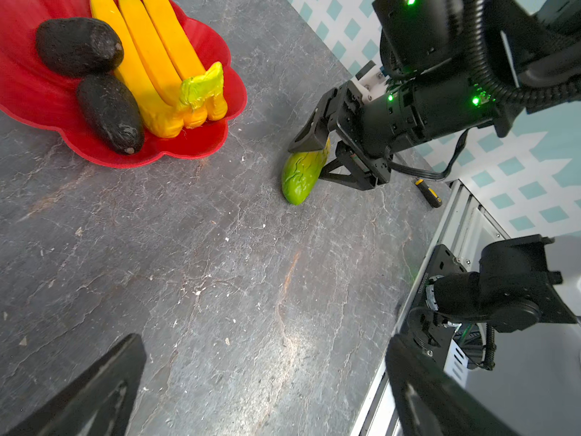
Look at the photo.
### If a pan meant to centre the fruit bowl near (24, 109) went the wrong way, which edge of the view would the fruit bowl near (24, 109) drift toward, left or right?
Left

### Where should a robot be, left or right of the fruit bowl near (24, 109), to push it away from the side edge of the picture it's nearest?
Left

